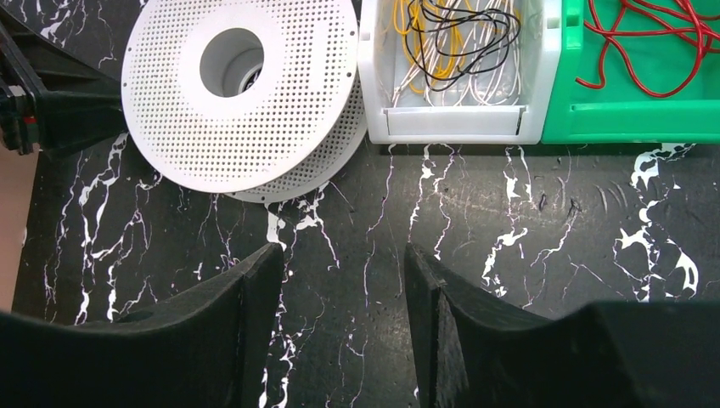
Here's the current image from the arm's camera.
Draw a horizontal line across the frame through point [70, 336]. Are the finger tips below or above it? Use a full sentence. In the frame, the finger tips are above point [70, 336].
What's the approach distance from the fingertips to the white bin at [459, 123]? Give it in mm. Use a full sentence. Moving straight along its axis, the tool tip reaches the level of the white bin at [459, 123] after 125 millimeters.
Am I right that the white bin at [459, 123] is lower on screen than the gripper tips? No.
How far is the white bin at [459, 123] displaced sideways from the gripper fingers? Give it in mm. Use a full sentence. Seen from the wrist camera, the white bin at [459, 123] is offset from the fingertips by 78 millimeters to the right.
